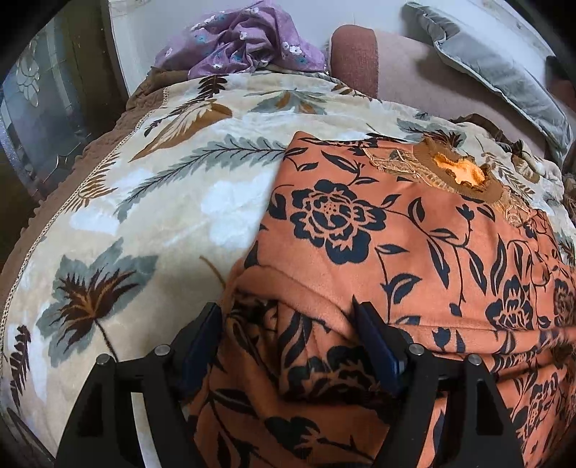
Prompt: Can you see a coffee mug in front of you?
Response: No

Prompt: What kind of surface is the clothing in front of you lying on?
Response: A leaf-patterned fabric cover

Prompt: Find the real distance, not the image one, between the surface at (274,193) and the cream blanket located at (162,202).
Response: 11.3 cm

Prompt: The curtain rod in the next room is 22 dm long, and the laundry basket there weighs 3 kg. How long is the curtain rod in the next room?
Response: 22 dm

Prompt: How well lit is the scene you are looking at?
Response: The scene is evenly lit, bright enough to see the fabric patterns clearly.

